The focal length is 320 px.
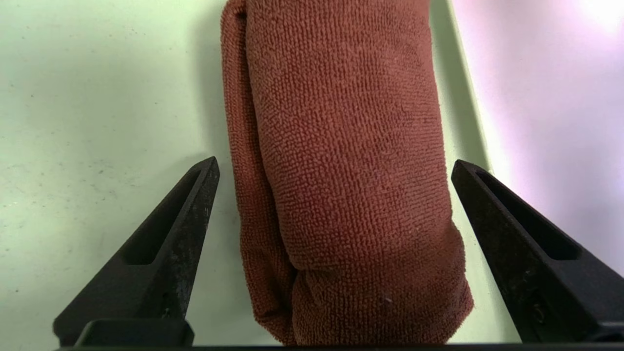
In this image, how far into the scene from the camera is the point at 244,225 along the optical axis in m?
0.115

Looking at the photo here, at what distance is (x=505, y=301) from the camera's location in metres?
0.090

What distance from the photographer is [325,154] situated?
0.086 m

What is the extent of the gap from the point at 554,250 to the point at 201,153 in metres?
0.127

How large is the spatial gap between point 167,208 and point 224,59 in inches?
2.12

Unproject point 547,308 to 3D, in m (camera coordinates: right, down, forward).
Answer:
(0.056, 0.031, 0.073)

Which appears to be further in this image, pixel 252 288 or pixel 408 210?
pixel 252 288

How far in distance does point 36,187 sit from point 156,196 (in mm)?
45

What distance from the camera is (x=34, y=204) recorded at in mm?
122

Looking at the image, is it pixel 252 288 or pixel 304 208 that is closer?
pixel 304 208

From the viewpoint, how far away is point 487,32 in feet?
0.574

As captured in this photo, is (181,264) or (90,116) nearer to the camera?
(181,264)

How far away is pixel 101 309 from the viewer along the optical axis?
0.062 m

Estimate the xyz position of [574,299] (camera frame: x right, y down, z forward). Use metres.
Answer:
(0.055, 0.026, 0.065)

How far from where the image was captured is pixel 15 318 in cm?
11.8

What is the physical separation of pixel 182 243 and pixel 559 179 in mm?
199

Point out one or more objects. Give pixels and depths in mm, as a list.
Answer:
- rolled brown towel (341, 171): 86 mm

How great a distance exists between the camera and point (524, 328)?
3.23 inches
